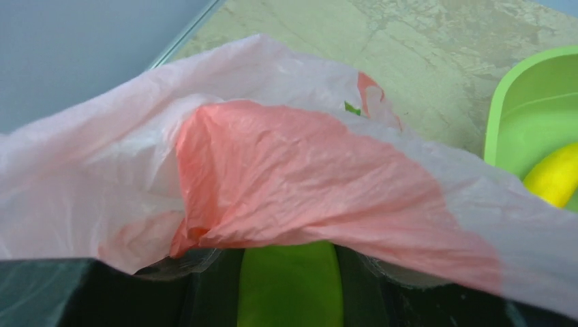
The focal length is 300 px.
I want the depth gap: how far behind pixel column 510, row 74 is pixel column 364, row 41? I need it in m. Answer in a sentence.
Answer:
Compared with pixel column 510, row 74, pixel column 364, row 41 is farther from the lens by 0.131 meters.
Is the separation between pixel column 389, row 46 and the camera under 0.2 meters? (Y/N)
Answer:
N
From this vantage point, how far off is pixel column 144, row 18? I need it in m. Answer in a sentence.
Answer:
From the viewpoint of this photo, pixel column 144, row 18 is 0.435 meters away.
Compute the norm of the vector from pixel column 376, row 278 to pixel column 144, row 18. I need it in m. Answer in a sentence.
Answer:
From pixel column 376, row 278 to pixel column 144, row 18 it is 0.504 meters.
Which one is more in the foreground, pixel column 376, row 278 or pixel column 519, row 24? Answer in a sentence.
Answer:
Between pixel column 376, row 278 and pixel column 519, row 24, the one that comes first in depth is pixel column 376, row 278.
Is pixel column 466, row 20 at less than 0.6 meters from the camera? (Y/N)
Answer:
Y
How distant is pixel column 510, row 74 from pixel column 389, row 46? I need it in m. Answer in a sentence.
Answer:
The distance separating pixel column 389, row 46 and pixel column 510, row 74 is roughly 0.153 meters.
